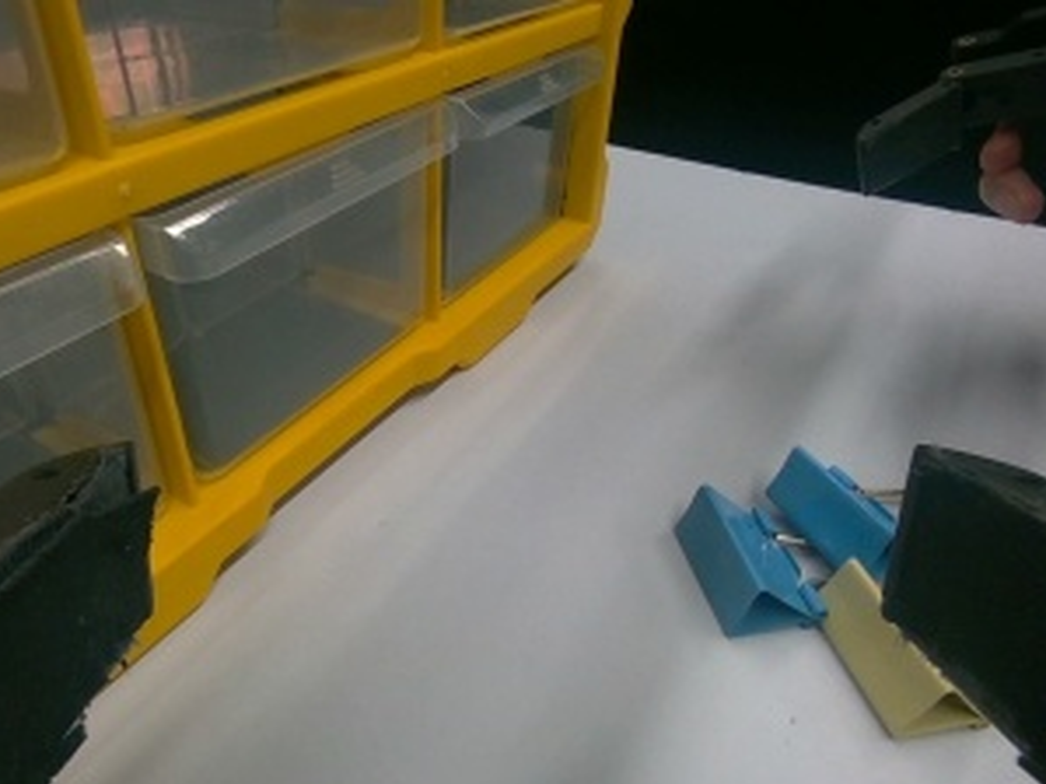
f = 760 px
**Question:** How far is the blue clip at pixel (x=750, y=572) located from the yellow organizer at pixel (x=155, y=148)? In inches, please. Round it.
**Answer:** 7

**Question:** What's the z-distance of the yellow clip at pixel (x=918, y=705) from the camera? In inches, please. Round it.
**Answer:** 7

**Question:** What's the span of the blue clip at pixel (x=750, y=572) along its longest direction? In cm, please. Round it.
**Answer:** 4

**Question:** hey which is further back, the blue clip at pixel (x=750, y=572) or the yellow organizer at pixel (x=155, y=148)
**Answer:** blue clip

